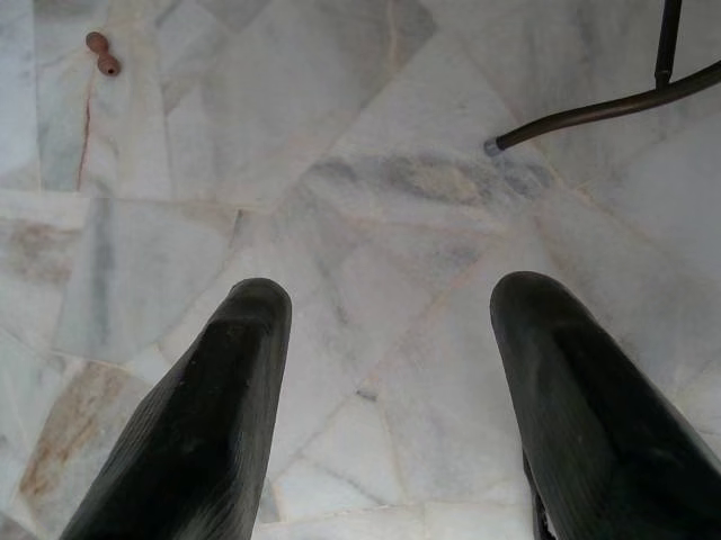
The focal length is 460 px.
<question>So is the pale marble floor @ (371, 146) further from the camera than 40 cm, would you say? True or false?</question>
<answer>True</answer>
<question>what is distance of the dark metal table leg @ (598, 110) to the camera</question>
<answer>57.0 cm</answer>
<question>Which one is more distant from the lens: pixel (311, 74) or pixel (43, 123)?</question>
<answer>Pixel (43, 123)</answer>
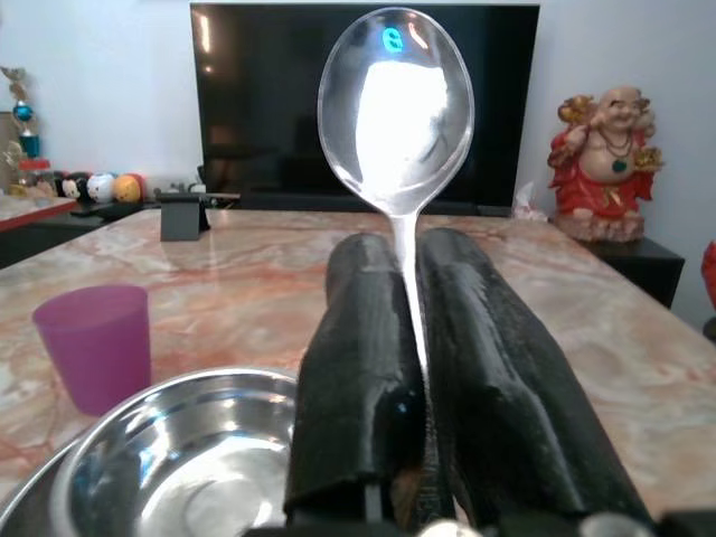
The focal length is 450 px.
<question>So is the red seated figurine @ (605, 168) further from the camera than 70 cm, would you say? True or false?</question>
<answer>True</answer>
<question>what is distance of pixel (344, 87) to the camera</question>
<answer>11.8 cm</answer>
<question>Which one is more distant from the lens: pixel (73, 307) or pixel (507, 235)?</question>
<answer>Pixel (507, 235)</answer>
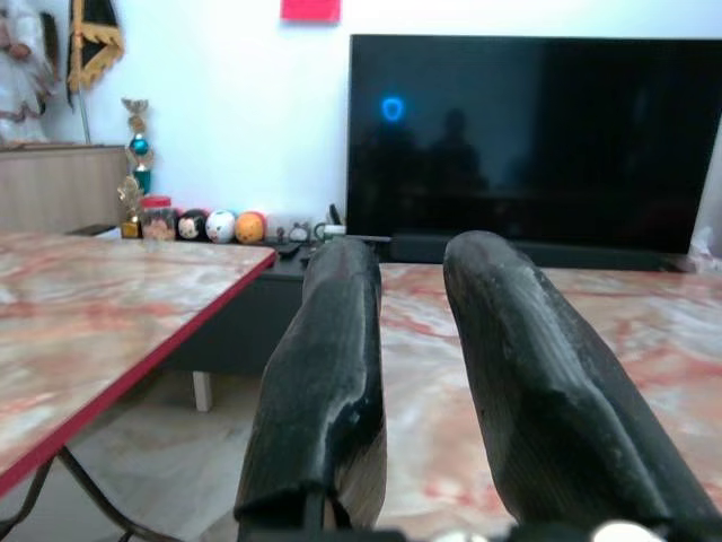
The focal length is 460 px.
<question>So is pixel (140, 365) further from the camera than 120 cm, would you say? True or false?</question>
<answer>False</answer>
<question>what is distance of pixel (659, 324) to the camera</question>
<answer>57.8 cm</answer>
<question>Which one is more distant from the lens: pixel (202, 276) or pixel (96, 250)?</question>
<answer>Pixel (96, 250)</answer>
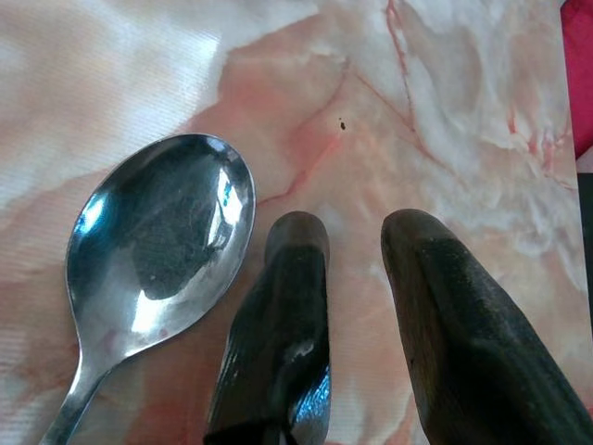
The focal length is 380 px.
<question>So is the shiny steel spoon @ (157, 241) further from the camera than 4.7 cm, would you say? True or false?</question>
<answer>True</answer>
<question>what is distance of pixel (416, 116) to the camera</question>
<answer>18.1 cm</answer>
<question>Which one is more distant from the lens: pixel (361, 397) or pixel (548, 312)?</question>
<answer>Pixel (548, 312)</answer>
